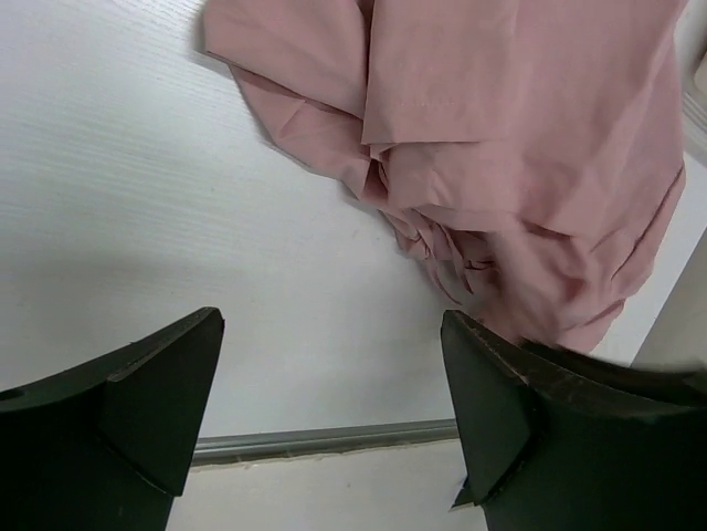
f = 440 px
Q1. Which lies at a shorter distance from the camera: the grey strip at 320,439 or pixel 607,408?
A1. Should be pixel 607,408.

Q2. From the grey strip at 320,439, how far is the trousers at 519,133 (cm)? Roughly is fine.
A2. approx 34 cm

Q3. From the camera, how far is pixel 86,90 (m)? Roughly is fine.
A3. Roughly 0.24 m from the viewpoint.

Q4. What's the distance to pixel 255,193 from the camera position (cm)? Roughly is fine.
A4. About 31 cm from the camera.

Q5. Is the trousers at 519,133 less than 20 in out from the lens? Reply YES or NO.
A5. YES

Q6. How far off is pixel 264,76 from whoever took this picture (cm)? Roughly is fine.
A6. 26 cm.

